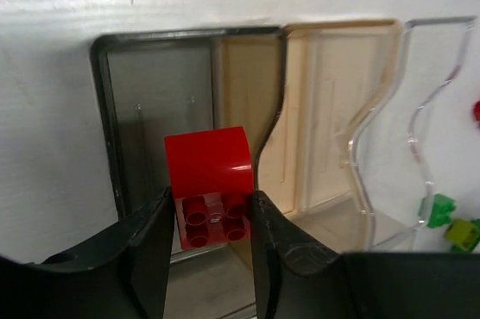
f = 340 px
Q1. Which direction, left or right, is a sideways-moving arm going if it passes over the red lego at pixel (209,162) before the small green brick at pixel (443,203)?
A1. right

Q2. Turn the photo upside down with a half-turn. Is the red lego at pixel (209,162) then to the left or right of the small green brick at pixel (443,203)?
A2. right

